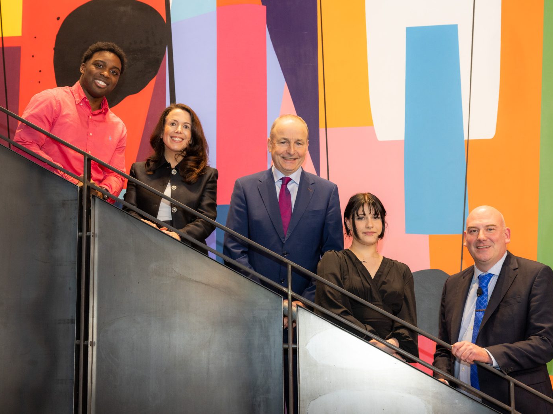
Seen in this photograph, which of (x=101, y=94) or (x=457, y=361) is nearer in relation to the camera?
(x=457, y=361)

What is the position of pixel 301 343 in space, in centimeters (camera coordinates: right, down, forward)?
(12, 63, 279)

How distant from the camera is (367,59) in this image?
15.3 ft

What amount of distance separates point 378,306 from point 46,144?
2109 millimetres

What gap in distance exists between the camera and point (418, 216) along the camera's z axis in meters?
4.57

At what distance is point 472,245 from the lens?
3.28 metres

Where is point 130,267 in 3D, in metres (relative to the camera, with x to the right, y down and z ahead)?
(-0.68, 0.28, 2.79)

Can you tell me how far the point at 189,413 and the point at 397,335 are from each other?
1.09 metres

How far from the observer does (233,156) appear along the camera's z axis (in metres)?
4.71

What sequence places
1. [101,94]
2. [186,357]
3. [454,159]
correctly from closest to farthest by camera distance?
[186,357], [101,94], [454,159]

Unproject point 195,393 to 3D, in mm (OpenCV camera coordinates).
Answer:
(-371, 854, 2756)

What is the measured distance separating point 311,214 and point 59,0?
296 cm

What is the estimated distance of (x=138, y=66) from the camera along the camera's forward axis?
4806 mm

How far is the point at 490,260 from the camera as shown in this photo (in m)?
3.23

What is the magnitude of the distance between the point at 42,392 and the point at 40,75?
295cm

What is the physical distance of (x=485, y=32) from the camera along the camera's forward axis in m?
4.59

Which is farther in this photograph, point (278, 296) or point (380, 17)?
point (380, 17)

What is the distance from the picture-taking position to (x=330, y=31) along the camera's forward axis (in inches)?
185

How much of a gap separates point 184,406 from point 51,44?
3.34 meters

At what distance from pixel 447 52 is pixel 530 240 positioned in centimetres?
155

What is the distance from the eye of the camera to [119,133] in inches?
157

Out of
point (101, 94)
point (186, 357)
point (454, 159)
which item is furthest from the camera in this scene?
point (454, 159)

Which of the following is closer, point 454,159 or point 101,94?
point 101,94
